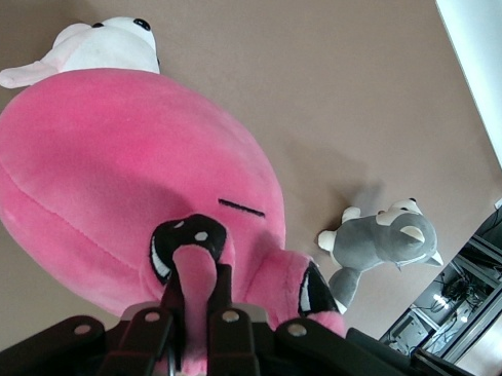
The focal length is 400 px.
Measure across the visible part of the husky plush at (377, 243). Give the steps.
Real size ≈ 19.5 cm
Opposite edges: (336, 264), (427, 220)
Apparent size = √((427 − 336)² + (264 − 220)²) = 101 px
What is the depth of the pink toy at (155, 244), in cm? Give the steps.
Real size ≈ 12.2 cm
Opposite edges: (108, 310), (242, 126)
Apparent size = √((242 − 108)² + (310 − 126)²) = 228 px
Depth = focal length × real size ÷ apparent size = 400 × 12.2 ÷ 228 = 21.4 cm
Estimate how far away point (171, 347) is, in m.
0.118
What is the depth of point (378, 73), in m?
0.688
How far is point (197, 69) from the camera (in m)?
0.534
